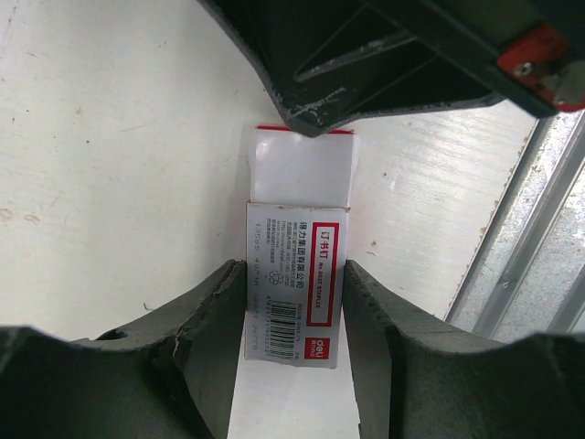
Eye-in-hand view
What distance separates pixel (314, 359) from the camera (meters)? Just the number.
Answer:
0.146
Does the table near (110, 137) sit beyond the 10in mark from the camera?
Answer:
no
